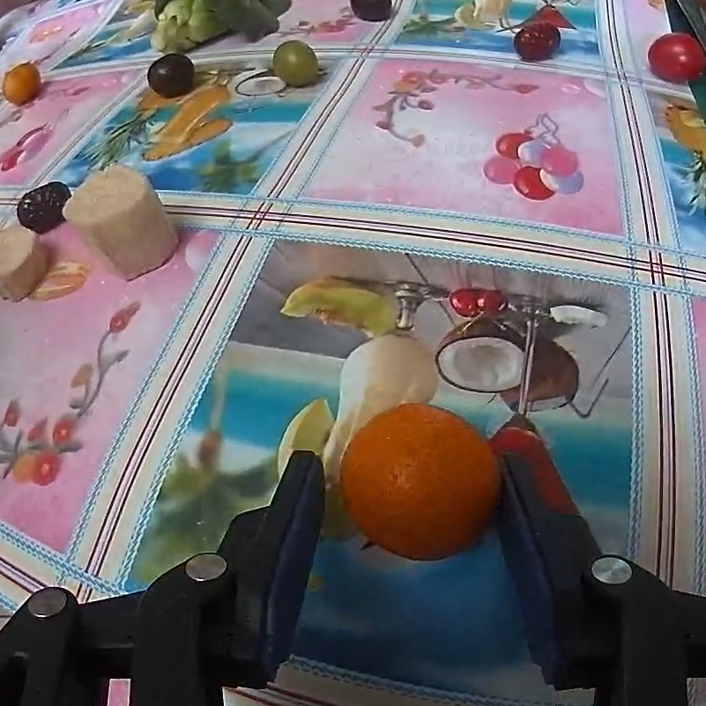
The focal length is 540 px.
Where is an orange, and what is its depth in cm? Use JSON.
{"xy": [418, 479], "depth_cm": 10.3}
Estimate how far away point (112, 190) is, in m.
0.165
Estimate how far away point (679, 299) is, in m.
0.163
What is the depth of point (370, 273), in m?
0.176
